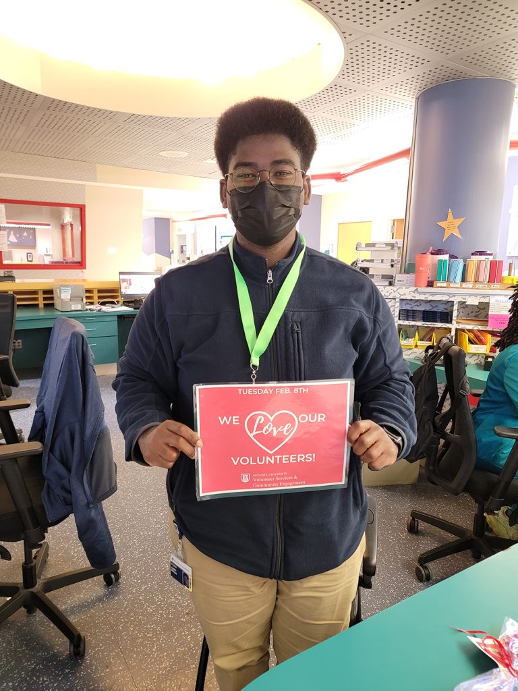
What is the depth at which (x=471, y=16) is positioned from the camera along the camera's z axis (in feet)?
8.78

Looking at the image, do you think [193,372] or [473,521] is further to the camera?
[473,521]

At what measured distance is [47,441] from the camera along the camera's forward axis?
162cm

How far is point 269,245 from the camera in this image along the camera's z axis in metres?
0.98

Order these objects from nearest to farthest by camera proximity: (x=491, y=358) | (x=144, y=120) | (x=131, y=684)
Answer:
(x=131, y=684) < (x=491, y=358) < (x=144, y=120)

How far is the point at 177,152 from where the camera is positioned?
5926mm

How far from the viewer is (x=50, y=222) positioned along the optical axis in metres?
6.71

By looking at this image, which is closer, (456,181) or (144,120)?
(456,181)

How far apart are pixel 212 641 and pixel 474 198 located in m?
3.60

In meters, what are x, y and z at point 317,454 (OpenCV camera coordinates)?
(0.12, 0.22, 0.90)

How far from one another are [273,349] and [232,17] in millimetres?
4349

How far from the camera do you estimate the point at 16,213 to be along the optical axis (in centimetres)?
646

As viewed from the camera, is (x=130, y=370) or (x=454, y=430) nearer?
(x=130, y=370)

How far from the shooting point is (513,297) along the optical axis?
97.2 inches

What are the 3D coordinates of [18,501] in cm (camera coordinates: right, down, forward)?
(-83, 54, 155)

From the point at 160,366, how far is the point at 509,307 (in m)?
2.86

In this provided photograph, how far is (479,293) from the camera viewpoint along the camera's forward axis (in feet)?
10.3

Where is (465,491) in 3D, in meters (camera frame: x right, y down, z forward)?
(0.96, 0.68, 2.07)

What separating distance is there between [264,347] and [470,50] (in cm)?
333

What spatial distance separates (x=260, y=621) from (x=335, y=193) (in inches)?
411

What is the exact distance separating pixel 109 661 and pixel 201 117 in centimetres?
442

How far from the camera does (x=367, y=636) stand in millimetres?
755

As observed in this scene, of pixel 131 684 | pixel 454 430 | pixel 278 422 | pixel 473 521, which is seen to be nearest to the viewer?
pixel 278 422
